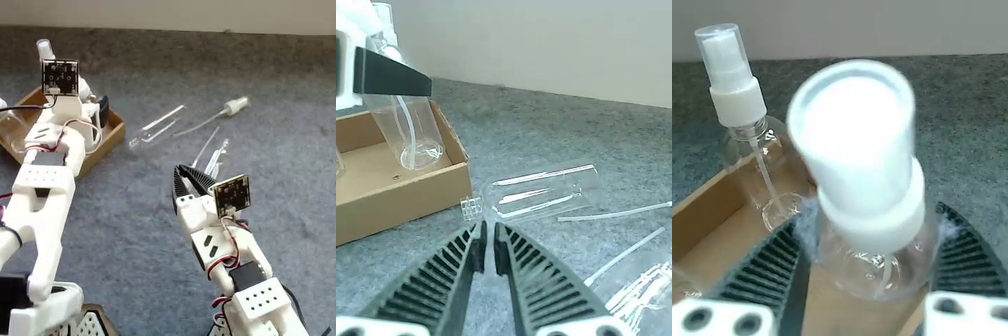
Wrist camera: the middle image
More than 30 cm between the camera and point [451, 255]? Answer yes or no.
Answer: no
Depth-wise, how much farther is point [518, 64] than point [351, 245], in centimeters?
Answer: around 19.9 cm
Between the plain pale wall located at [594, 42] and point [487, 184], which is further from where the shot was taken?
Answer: the plain pale wall located at [594, 42]
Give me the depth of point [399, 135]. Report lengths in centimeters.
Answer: around 23.4 cm
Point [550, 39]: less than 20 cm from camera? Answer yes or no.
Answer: no
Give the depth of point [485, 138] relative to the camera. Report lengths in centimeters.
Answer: around 36.7 cm
